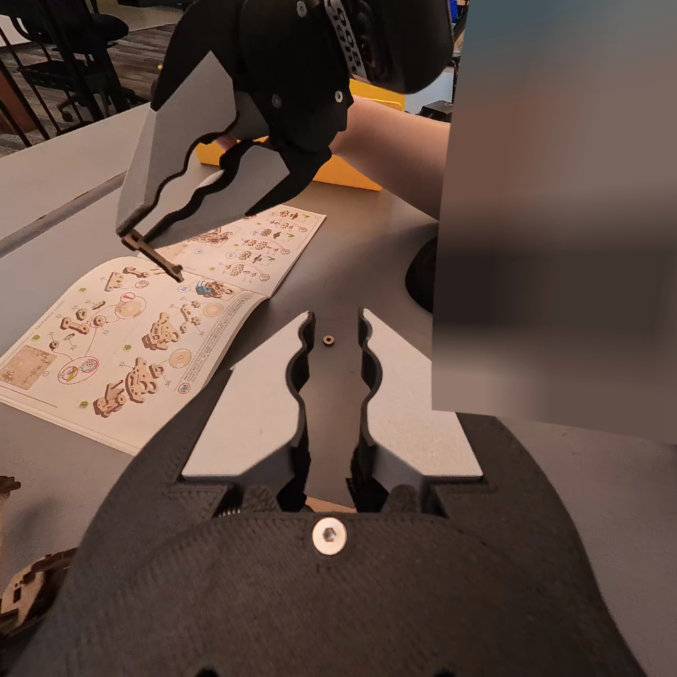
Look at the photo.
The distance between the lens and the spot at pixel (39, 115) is 211.6 centimetres.
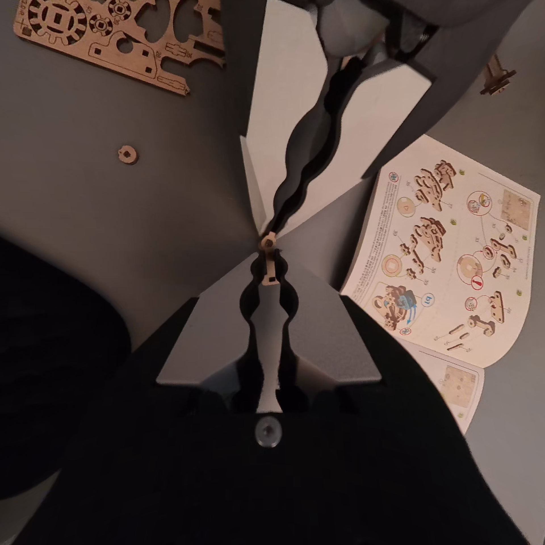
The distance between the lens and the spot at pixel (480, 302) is 16.5 centimetres.
